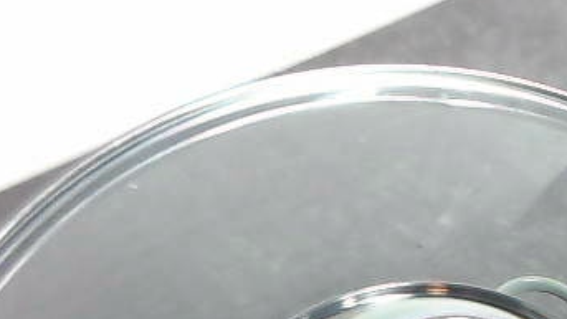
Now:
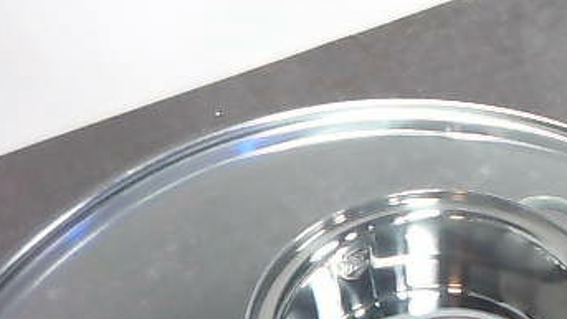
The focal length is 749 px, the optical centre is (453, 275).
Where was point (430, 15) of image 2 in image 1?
[364, 43]
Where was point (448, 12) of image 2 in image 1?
[384, 38]
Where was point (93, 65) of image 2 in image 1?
out of view
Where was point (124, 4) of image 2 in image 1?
[1, 61]
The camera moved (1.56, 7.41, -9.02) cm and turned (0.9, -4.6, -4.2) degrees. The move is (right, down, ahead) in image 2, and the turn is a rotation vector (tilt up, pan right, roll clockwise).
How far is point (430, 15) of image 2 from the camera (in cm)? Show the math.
Same point in image 1: (364, 43)
Lens distortion: small
Corrected for the turn = (364, 43) rotated by (-0.9, 4.6, 4.2) degrees = (441, 53)
Shift in y = 53 − 15 = 38 px
Pixels from centre = 53 − 275 = -222 px
Depth = (focal length × move down − pixels from centre × move ahead) / shift = (749 × 7.41 − (-222) × (-9.02)) / 38 = (5550.09 − 2002.44) / 38 = 3547.65 / 38 = 93.4 cm
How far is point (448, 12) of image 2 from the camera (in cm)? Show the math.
Same point in image 1: (384, 38)
Lens distortion: small
Corrected for the turn = (384, 38) rotated by (-0.9, 4.6, 4.2) degrees = (461, 49)
Shift in y = 49 − 12 = 37 px
Pixels from centre = 49 − 275 = -226 px
Depth = (focal length × move down − pixels from centre × move ahead) / shift = (749 × 7.41 − (-226) × (-9.02)) / 37 = (5550.09 − 2038.52) / 37 = 3511.57 / 37 = 94.9 cm
